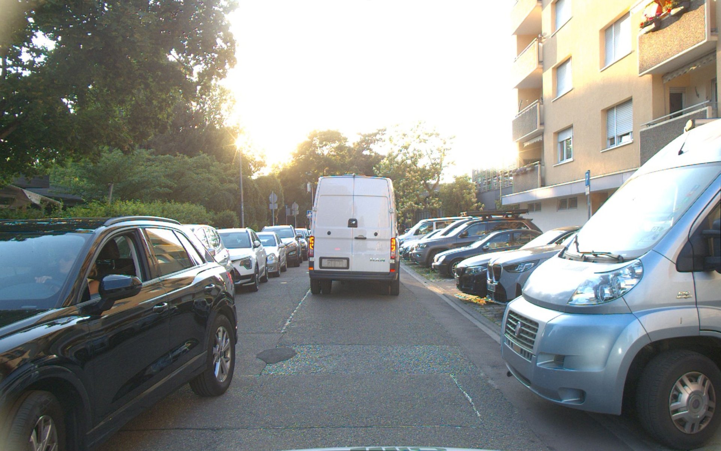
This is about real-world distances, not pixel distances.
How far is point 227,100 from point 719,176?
67448 millimetres

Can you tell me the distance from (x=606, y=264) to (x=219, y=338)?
11.2 feet

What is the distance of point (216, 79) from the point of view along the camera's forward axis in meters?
16.9

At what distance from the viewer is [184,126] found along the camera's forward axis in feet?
174

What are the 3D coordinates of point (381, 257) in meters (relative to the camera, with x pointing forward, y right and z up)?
(12.93, 0.32, -0.73)

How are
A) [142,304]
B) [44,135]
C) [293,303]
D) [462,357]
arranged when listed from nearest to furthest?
[142,304]
[462,357]
[293,303]
[44,135]

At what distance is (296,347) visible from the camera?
800cm

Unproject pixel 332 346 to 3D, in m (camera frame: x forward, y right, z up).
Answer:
(7.91, -0.45, -1.55)

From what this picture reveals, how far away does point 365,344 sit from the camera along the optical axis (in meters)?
8.04

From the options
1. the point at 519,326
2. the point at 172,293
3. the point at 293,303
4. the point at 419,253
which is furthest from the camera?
the point at 419,253

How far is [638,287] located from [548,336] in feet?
2.47

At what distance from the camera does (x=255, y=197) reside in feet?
154

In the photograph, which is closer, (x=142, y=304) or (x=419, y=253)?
(x=142, y=304)

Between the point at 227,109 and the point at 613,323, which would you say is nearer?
the point at 613,323

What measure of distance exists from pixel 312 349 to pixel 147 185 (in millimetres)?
24928

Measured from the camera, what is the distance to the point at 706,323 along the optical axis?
4232 mm

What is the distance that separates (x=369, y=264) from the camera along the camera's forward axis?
12.9 meters

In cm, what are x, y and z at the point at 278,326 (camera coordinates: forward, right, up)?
(946, -137, -156)

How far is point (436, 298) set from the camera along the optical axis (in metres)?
13.5

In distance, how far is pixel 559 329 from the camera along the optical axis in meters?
4.56

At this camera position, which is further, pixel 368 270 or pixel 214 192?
pixel 214 192

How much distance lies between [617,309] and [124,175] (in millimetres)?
29747

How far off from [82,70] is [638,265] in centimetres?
1180
